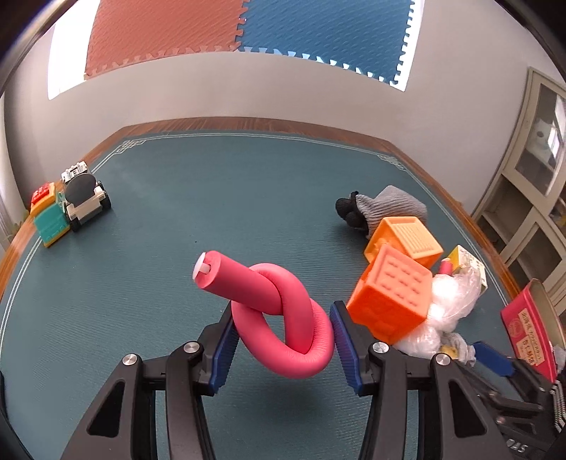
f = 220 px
**Grasp planning: width of the knotted pink foam tube? No need to be exact.**
4cm

**Depth of the knotted pink foam tube from the viewer? No need to be exact.**
9cm

